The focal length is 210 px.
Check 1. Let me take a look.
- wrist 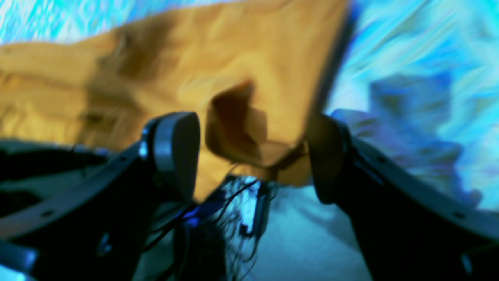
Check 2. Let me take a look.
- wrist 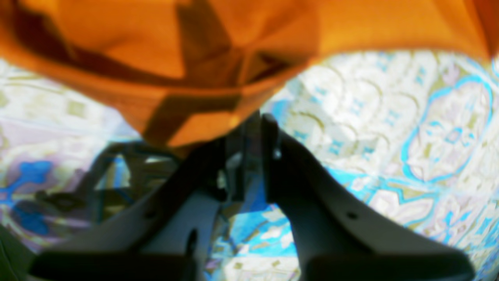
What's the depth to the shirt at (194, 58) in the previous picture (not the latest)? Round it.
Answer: around 17 centimeters
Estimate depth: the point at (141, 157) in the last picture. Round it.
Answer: around 11 centimeters
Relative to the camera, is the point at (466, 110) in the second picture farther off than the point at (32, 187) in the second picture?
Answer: yes
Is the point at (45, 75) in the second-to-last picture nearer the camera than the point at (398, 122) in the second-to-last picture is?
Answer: no
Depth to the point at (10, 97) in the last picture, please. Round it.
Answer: around 9 centimeters
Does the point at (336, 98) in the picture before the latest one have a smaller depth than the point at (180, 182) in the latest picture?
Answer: no
